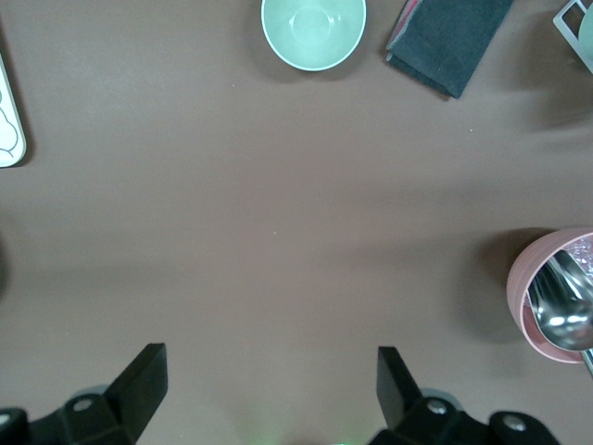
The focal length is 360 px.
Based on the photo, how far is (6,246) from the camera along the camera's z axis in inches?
20.78

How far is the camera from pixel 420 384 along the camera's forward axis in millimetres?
618

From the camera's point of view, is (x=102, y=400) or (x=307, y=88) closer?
(x=102, y=400)

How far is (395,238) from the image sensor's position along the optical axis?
0.543 metres

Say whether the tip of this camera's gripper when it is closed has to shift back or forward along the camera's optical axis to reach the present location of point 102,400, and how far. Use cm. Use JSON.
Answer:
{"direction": "back", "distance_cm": 5.2}

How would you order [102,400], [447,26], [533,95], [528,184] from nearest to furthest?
[102,400] → [447,26] → [533,95] → [528,184]

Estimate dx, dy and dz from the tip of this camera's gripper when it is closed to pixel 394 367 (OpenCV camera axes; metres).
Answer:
(0.045, -0.008, -0.036)

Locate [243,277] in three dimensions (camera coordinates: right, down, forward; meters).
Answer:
(-0.086, 0.083, 0.554)

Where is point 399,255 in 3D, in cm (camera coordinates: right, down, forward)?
(15.5, 4.8, 55.1)

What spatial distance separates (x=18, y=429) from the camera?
0.098 meters

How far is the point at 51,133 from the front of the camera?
485 mm

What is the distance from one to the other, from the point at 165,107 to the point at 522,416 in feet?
1.639

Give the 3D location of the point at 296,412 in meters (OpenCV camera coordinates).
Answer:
(-0.005, 0.331, 0.627)

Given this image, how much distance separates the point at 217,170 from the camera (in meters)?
0.507

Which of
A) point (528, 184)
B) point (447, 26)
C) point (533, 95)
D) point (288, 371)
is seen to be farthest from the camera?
point (288, 371)

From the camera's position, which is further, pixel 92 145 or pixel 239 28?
pixel 92 145

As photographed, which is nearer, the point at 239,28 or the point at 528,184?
the point at 239,28

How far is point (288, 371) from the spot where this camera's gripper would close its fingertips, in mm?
479

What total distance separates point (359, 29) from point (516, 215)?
356 mm

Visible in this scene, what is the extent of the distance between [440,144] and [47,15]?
0.540 metres

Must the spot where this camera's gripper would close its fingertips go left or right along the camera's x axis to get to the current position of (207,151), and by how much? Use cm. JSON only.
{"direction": "left", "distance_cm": 11.7}

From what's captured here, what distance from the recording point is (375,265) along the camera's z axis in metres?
0.555

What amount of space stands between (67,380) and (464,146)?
28.87 inches

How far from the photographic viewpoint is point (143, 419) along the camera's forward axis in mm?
127

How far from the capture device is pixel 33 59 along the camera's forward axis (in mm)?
460

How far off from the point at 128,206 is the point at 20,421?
45.3 cm

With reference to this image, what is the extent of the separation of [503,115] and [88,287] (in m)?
0.663
